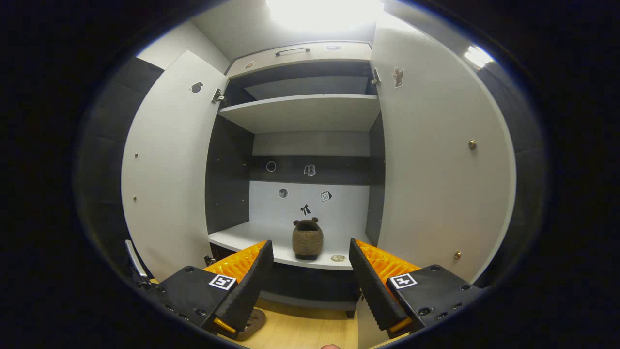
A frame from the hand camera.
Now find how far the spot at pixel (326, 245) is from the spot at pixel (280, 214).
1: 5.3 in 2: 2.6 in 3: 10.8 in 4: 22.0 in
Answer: 3
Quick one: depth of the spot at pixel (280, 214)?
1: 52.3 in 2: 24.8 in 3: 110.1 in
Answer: 2
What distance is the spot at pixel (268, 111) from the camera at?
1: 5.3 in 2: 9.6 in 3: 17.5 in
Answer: 3
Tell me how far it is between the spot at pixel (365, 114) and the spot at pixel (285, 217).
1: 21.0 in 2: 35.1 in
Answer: 1
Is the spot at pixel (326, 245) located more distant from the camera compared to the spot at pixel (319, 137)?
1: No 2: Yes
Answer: 1
